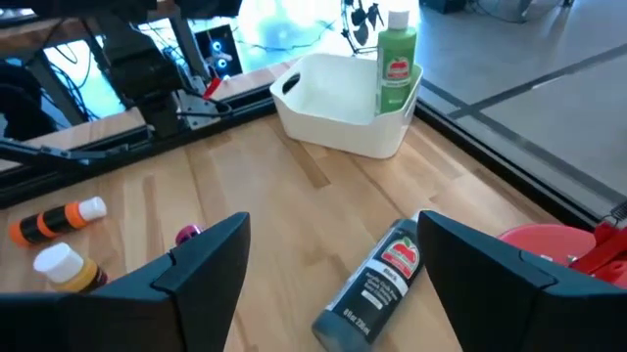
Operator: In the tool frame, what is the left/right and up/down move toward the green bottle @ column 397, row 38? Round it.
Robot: right 10 centimetres, then up 7 centimetres
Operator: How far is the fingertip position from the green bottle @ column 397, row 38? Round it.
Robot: 36 centimetres
